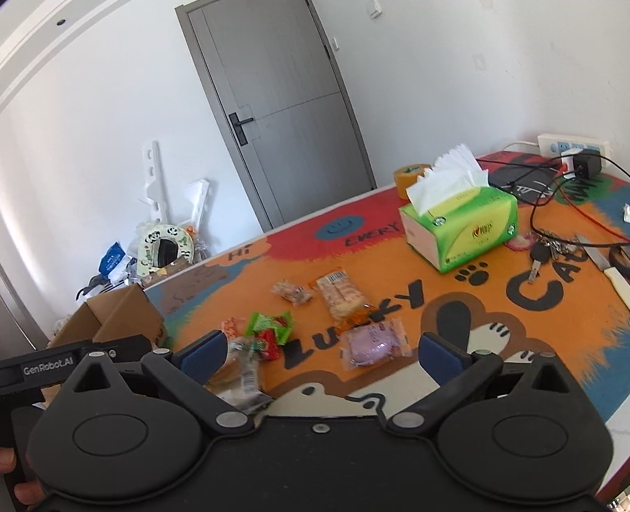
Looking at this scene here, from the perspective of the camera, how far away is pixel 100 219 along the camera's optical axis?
181.2 cm

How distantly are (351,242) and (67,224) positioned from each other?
2.38 metres

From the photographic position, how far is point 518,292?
10.22 inches

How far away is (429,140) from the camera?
3.713 ft

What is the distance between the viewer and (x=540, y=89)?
0.47m

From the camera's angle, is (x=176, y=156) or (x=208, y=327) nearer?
(x=208, y=327)

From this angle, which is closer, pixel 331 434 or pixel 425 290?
pixel 331 434

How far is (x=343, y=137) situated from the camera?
1952mm

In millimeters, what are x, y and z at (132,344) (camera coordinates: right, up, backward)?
(-130, -62, -179)

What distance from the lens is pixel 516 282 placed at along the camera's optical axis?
0.27 metres

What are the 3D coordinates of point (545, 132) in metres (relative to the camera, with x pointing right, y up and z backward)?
(0.558, 0.306, -0.525)

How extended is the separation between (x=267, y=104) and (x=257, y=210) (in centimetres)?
73.0

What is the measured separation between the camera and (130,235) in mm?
1909

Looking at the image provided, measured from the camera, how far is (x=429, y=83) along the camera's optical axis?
916mm

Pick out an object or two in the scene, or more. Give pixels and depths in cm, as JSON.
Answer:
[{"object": "purple cake", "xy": [373, 344], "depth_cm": 25.0}]

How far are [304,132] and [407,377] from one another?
1.91m

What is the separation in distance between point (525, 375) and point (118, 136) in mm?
2275

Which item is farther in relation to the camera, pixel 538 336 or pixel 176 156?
pixel 176 156
